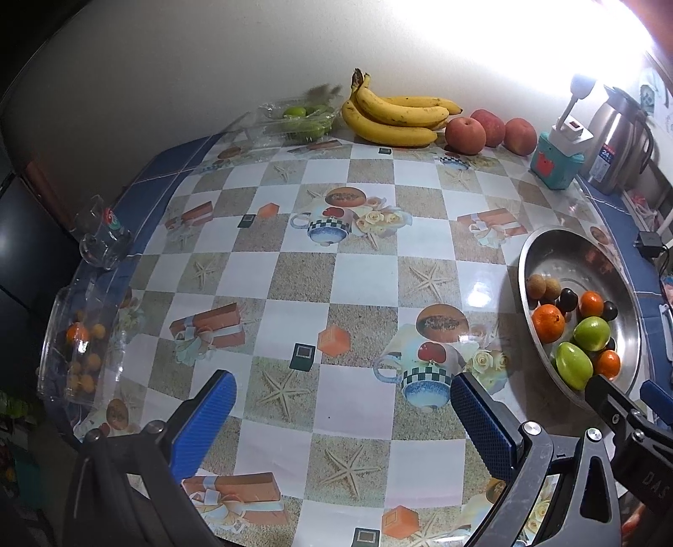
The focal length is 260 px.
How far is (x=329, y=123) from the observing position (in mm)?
381

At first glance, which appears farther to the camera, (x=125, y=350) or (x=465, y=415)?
(x=125, y=350)

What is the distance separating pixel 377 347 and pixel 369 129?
1.156ft

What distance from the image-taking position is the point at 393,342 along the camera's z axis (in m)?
0.230

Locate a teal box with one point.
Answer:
(555,162)

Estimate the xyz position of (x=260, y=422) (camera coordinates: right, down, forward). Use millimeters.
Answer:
(-72, 112, 203)

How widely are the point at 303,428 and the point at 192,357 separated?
139 mm

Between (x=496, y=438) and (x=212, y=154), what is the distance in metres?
0.604

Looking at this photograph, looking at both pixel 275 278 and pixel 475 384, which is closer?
pixel 475 384

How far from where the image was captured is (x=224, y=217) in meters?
0.331

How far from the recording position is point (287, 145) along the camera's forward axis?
41.2 cm

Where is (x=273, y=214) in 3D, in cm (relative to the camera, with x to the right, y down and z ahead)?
(-8.9, -10.8, 32.2)

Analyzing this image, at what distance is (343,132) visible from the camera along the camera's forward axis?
42.1cm

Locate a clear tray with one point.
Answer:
(70, 337)

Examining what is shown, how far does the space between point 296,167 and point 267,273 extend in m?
0.198

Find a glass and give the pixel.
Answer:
(99,240)

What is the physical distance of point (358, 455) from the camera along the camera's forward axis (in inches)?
7.27

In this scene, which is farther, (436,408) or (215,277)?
(215,277)

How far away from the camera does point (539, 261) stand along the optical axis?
0.249m

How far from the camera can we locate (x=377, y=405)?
0.204m
